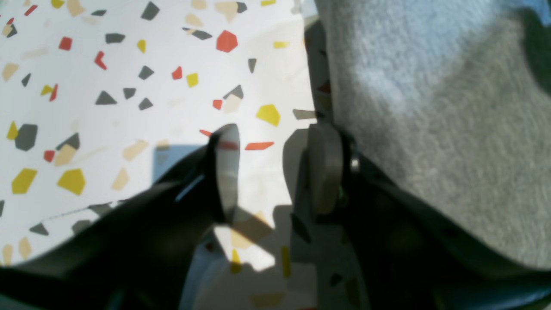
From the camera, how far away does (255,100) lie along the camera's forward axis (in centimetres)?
12.0

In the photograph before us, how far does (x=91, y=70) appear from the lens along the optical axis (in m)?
0.12

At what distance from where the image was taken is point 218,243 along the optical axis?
10.7 centimetres

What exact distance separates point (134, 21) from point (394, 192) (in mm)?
149

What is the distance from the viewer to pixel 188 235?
0.08 m

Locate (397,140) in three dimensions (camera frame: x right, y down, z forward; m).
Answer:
(0.058, -0.009, 0.115)

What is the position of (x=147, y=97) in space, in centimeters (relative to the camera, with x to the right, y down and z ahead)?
(-6.6, -3.0, 11.6)

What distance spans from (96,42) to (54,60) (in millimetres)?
22

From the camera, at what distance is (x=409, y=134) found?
0.381 feet

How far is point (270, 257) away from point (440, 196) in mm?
86

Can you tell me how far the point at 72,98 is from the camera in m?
0.11

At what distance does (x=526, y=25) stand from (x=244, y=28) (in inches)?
6.44

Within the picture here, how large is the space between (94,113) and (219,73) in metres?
0.06

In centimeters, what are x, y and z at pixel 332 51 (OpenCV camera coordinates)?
(2.6, -5.3, 11.6)

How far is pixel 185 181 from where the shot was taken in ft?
0.26

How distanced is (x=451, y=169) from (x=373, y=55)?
0.228ft

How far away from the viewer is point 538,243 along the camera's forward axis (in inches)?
4.48

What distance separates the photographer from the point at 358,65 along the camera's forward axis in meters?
0.12
